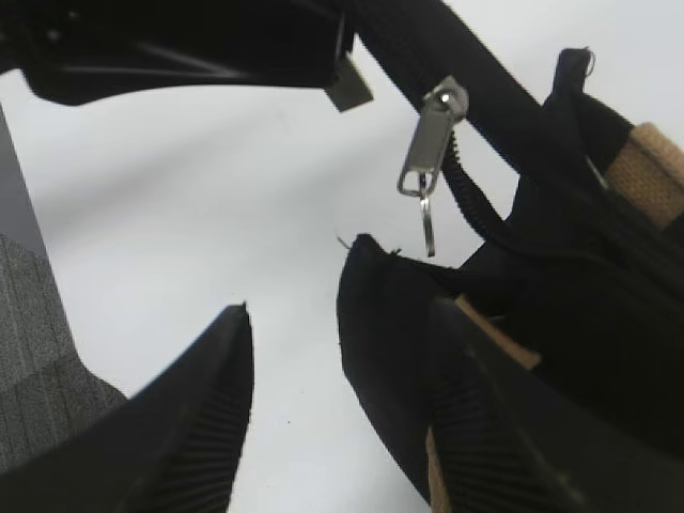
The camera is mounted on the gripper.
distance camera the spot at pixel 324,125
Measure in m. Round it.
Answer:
approx. 0.40 meters
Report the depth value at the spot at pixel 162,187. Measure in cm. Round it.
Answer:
approx. 42 centimeters
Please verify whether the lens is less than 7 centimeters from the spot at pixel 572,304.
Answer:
no
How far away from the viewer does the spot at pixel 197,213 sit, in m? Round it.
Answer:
approx. 0.40 meters
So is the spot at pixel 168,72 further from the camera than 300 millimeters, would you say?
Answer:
no
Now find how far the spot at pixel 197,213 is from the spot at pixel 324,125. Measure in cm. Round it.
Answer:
approx. 12 centimeters
